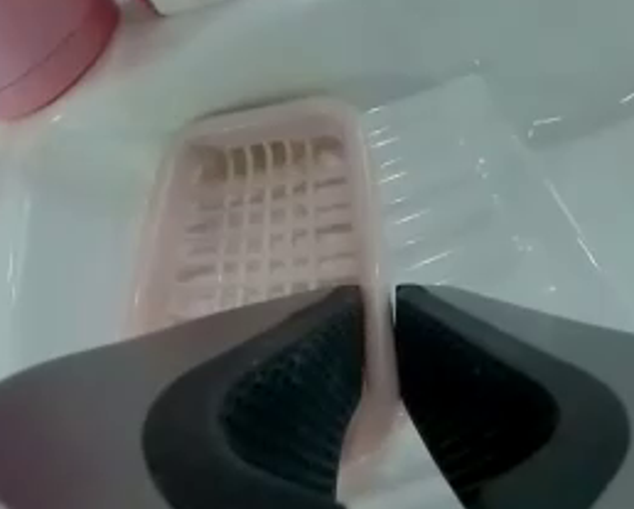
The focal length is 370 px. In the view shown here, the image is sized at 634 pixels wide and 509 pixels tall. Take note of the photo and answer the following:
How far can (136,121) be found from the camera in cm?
14.3

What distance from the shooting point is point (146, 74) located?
0.418ft

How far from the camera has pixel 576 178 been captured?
0.209m

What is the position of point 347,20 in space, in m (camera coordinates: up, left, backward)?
(0.088, -0.010, -0.121)

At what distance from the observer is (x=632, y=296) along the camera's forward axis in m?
0.200

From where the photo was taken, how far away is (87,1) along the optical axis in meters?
0.113

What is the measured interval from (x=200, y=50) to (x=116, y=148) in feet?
0.201

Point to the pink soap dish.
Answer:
(259, 207)

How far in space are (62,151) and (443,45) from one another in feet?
0.583

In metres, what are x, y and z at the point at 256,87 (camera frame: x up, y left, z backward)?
(0.066, 0.026, -0.140)

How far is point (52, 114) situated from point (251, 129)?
0.085m

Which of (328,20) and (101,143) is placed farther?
(101,143)

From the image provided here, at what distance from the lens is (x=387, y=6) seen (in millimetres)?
118

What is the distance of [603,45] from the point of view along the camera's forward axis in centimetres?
15.5

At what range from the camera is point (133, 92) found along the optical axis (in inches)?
5.19

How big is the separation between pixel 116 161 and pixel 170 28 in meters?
0.066
